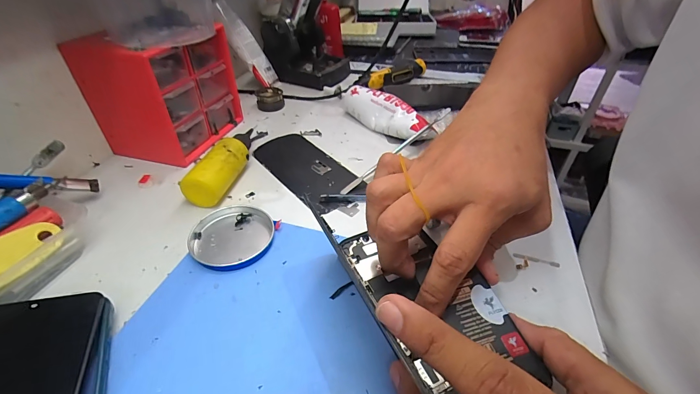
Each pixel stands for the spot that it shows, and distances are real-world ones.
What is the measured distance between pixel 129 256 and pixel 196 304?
9.1cm

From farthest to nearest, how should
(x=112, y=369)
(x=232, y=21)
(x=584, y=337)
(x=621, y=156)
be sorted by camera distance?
(x=232, y=21)
(x=621, y=156)
(x=584, y=337)
(x=112, y=369)

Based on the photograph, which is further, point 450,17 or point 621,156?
point 450,17

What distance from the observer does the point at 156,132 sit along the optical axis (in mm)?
352

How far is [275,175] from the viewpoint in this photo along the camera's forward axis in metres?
0.35

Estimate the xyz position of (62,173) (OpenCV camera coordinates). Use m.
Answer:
(-0.301, -0.025, 0.346)

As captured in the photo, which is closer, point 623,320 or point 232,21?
point 623,320

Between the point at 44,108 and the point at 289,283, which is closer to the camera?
the point at 289,283

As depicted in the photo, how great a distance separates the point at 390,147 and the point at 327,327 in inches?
9.80

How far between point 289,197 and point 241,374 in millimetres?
169

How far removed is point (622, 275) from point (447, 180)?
199 mm

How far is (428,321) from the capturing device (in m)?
0.13

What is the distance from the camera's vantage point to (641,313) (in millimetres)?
252

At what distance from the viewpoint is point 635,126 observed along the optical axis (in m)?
0.28

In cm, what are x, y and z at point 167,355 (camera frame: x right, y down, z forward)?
(-11.0, 9.6, 20.0)

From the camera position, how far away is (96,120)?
35.8cm

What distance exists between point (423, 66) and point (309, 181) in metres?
0.34

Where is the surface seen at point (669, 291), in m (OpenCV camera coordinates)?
(0.235, 0.070, 0.243)

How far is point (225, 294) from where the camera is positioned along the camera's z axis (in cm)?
23.3

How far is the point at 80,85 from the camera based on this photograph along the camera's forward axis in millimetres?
335

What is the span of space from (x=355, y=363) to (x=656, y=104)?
30.3 cm

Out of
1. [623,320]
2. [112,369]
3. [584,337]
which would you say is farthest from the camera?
[623,320]

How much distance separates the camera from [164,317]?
0.22 m
